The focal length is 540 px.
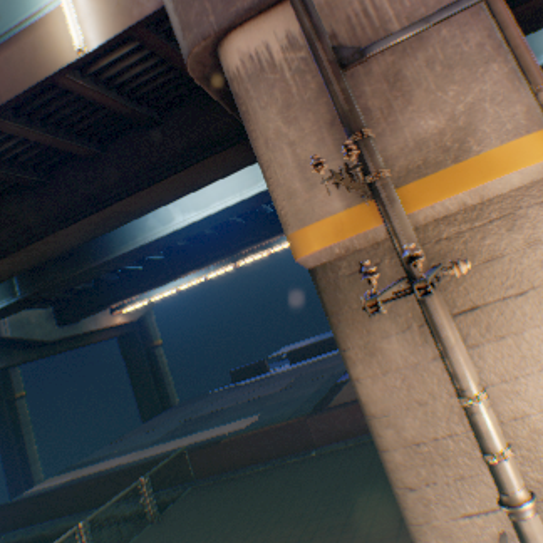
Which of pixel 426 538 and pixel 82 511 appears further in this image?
pixel 82 511

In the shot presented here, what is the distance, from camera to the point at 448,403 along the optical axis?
20.7ft

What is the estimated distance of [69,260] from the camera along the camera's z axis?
19.7m

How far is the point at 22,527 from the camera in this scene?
20590mm

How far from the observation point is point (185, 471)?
59.6ft

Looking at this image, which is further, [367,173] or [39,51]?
[39,51]

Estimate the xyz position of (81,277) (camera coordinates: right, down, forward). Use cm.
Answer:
(-726, 8, 2054)

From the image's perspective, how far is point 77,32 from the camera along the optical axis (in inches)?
332

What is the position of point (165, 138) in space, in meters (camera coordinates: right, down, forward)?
(-2.46, -3.12, 11.94)

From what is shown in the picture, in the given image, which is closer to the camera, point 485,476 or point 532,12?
point 485,476

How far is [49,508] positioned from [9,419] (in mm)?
32561

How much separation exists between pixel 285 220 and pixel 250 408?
73.7 feet

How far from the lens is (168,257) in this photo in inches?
1223

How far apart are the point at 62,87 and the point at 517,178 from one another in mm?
7715

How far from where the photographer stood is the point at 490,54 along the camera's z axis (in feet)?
19.0

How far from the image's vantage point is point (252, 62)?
6.70m

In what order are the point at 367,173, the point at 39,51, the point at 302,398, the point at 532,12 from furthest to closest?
the point at 302,398 > the point at 532,12 > the point at 39,51 > the point at 367,173

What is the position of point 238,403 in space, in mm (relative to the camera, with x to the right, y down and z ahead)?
(-1840, 6854, 31180)

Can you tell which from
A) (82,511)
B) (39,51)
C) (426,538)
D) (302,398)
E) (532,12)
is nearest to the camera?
(426,538)

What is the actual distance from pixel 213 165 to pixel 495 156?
7.59 metres

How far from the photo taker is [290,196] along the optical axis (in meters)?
6.69

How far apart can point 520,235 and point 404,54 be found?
241 centimetres

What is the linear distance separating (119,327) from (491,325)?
38.5 m
